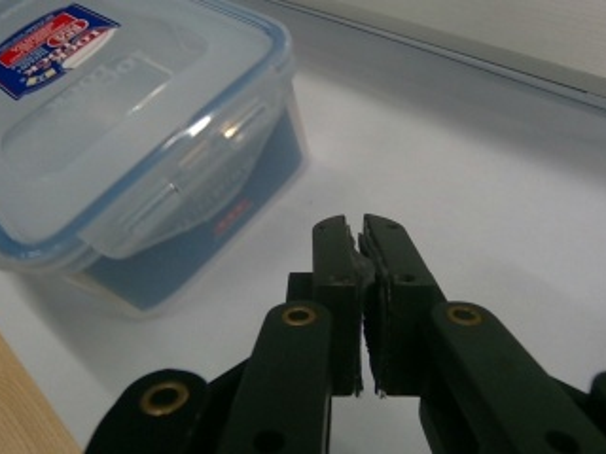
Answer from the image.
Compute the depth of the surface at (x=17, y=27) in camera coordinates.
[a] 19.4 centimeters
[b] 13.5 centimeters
a

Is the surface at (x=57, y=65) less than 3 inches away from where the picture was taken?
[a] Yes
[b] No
b

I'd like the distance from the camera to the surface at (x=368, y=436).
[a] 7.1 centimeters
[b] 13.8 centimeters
b

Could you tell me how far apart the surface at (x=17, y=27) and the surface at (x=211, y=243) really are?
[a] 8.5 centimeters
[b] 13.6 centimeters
b

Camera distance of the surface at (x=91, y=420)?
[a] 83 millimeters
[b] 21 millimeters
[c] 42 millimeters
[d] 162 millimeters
d

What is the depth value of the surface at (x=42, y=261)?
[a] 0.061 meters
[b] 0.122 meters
b

